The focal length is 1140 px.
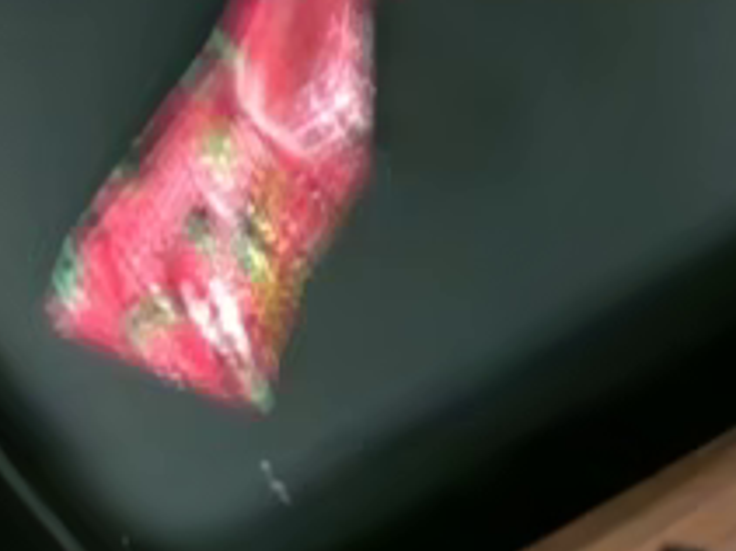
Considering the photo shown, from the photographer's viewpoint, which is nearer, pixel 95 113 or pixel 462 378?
pixel 95 113

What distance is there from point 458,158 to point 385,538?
103 mm

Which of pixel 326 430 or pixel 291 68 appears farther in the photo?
pixel 326 430

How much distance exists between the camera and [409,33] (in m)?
0.255

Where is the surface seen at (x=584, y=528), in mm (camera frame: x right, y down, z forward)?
(54, 64, 305)

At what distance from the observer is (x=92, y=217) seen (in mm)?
264

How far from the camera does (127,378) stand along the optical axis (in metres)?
0.280

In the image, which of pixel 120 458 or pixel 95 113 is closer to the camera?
pixel 95 113

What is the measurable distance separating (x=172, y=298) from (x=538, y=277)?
8.8 centimetres

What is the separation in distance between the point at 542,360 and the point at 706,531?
0.069 m

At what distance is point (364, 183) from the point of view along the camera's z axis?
0.266m

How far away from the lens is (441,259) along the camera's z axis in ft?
0.901

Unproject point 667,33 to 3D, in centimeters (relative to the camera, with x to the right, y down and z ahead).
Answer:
(6.7, -5.5, 25.9)

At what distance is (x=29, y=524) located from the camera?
289 mm

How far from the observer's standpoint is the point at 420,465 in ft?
0.964

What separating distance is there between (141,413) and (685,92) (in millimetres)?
151

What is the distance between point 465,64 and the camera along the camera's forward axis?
258mm

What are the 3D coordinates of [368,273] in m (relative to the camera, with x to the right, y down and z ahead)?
(-0.001, -0.001, 0.274)

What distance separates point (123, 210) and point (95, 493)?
7.7 centimetres

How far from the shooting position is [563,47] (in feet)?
0.848

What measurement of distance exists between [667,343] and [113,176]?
140 mm
